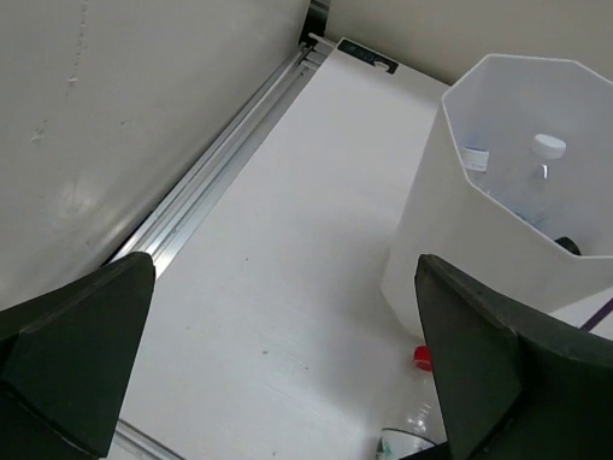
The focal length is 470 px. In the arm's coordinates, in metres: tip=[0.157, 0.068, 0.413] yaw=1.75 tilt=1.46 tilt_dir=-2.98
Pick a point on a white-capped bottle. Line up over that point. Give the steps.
White-capped bottle: at (546, 147)
Going straight down, the gripper lands at: (227, 438)
Gap right in the picture: about 0.283 m
Gap up in the picture: about 0.240 m
Picture right, in the arm's axes = (cos(yaw), sin(yaw)) = (cos(1.75), sin(1.75)) = (-0.178, 0.984)
Picture up, in the arm's axes = (-sin(yaw), cos(yaw)) = (-0.984, -0.178)
Move = gap right * picture right + gap up * picture up = 0.283 * (-0.178, 0.984) + 0.240 * (-0.984, -0.178) = (-0.287, 0.236) m
Goal = tip + move = (0.157, 0.068) + (-0.287, 0.236) = (-0.130, 0.304) m
Length of the move = sqrt((-0.287)^2 + 0.236^2) = 0.372 m
Lined up before the move (within 0.02 m)? 0.372 >= 0.02, so no
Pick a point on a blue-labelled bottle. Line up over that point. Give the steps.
Blue-labelled bottle: at (476, 158)
Going straight down, the gripper lands at: (227, 438)
Gap right in the picture: about 0.234 m
Gap up in the picture: about 0.254 m
Picture right, in the arm's axes = (cos(yaw), sin(yaw)) = (cos(1.75), sin(1.75)) = (-0.178, 0.984)
Picture up, in the arm's axes = (-sin(yaw), cos(yaw)) = (-0.984, -0.178)
Move = gap right * picture right + gap up * picture up = 0.234 * (-0.178, 0.984) + 0.254 * (-0.984, -0.178) = (-0.292, 0.185) m
Goal = tip + move = (0.157, 0.068) + (-0.292, 0.185) = (-0.135, 0.253) m
Length of the move = sqrt((-0.292)^2 + 0.185^2) = 0.346 m
Lined up before the move (within 0.02 m)? 0.346 >= 0.02, so no
